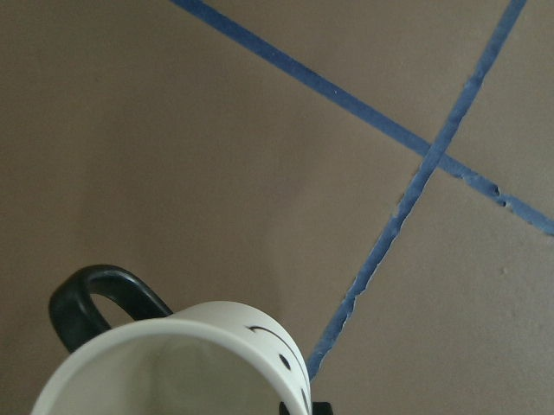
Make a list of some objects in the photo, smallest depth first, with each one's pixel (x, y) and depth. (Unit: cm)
1. blue tape: [280, 54]; 23.5 cm
2. blue tape: [431, 161]; 24.1 cm

